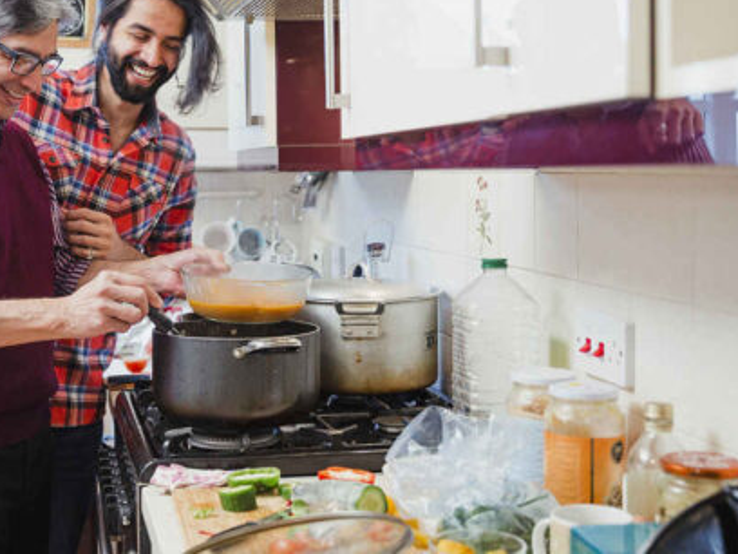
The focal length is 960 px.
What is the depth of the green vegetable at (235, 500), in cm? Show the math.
Edges: (219, 499), (256, 499)
Real size: about 5.0 cm
Size in the image = 256 - 219 = 37 px
Distance from the camera = focal length * real size / size in the image = 960 * 5.0 / 37 = 129.7 cm
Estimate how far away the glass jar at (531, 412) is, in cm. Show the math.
Edges: (572, 374), (539, 481)
Real size: about 16.0 cm
Size in the image = sqrt((572 - 539)^2 + (481 - 374)^2) = 112 px
Distance from the camera = focal length * real size / size in the image = 960 * 16.0 / 112 = 137.1 cm
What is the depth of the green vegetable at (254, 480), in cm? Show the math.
Edges: (226, 479), (280, 479)
Real size: about 7.8 cm
Size in the image = 280 - 226 = 54 px
Distance from the camera = focal length * real size / size in the image = 960 * 7.8 / 54 = 138.7 cm
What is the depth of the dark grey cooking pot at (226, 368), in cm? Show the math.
Edges: (151, 366), (321, 375)
Real size: about 28.0 cm
Size in the image = sqrt((321 - 151)^2 + (375 - 366)^2) = 170 px
Distance from the camera = focal length * real size / size in the image = 960 * 28.0 / 170 = 158.1 cm
